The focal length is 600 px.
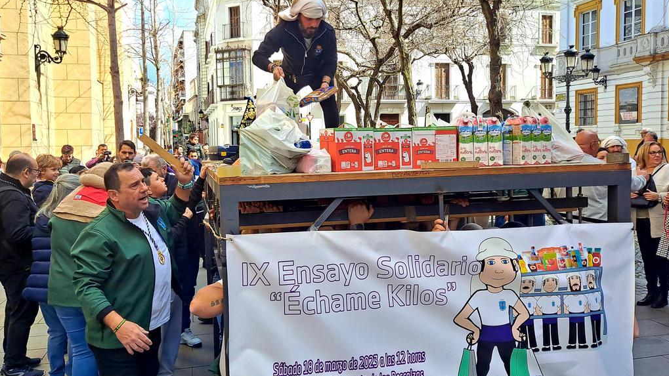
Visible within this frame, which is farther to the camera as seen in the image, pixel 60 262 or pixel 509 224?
pixel 509 224

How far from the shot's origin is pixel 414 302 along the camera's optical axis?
142 inches

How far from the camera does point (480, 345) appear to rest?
12.0 feet

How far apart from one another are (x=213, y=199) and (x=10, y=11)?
14.3 m

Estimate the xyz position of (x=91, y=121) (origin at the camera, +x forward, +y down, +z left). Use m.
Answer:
(21.39, -2.42, 8.79)

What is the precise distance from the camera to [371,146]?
3.61 metres

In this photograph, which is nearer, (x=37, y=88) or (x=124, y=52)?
(x=37, y=88)

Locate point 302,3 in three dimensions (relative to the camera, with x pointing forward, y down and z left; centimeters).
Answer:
(500, -155, 27)

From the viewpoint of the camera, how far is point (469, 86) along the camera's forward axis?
20316mm

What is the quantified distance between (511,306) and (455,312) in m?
0.36

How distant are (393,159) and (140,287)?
66.5 inches

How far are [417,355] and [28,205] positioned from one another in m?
3.57

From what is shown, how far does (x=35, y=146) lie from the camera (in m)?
16.7

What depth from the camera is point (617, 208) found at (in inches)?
157

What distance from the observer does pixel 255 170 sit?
340 centimetres

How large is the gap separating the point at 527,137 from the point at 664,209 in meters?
3.73

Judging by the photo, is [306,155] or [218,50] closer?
[306,155]

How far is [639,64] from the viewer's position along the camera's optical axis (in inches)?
1110

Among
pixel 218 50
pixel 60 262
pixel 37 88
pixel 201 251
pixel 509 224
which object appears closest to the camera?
pixel 60 262

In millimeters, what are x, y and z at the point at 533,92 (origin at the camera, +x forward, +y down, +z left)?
(46254, -7314, -15273)

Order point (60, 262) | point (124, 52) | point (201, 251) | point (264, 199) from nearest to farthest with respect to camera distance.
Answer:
point (264, 199) → point (60, 262) → point (201, 251) → point (124, 52)

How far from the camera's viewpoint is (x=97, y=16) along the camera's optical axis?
2270 cm

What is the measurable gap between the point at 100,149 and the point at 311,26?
37.8 feet
